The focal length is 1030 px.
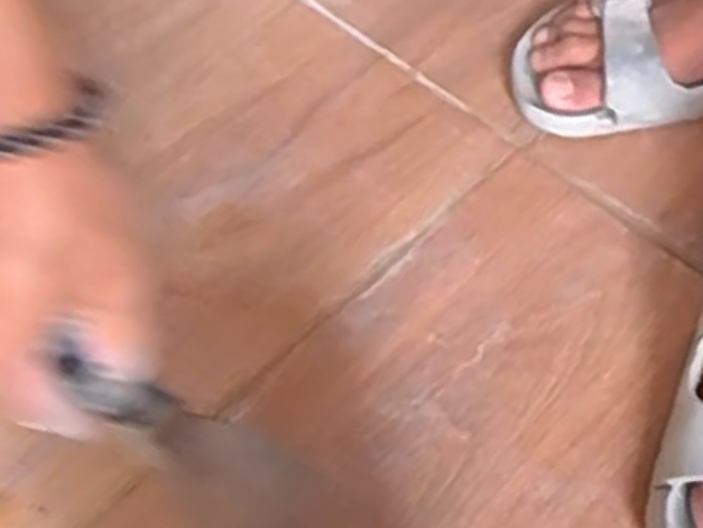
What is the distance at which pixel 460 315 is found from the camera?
0.558m

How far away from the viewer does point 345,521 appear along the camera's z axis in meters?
0.489

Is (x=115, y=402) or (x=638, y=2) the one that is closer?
(x=115, y=402)

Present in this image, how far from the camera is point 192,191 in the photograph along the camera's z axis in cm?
59.2

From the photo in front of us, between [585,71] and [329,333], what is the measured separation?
0.231 meters

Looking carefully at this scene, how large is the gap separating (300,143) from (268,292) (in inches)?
4.30

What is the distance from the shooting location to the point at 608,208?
1.982 feet

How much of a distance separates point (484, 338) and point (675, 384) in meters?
0.103

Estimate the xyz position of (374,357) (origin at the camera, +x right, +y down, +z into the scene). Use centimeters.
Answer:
(1.2, 5.0, 54.0)

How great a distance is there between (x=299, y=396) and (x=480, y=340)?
0.335 feet

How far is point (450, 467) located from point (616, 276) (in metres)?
0.153

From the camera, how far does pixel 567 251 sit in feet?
1.921

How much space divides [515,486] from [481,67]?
0.285 meters

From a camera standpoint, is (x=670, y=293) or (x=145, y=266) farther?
(x=670, y=293)

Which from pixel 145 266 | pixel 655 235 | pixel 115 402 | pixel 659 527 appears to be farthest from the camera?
pixel 655 235

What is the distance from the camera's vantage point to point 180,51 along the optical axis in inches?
25.68

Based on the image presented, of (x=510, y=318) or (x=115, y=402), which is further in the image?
(x=510, y=318)

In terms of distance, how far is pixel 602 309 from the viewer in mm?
564

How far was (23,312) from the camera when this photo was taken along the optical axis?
1.044 ft

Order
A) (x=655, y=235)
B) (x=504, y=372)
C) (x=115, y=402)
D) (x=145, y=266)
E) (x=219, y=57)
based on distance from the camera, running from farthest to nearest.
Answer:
(x=219, y=57) → (x=655, y=235) → (x=504, y=372) → (x=115, y=402) → (x=145, y=266)

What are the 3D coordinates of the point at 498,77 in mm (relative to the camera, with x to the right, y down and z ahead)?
(93, -117, 661)

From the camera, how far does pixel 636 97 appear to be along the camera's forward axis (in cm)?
61.9

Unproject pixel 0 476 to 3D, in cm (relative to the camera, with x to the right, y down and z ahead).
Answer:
(-17.2, 10.4, 49.5)
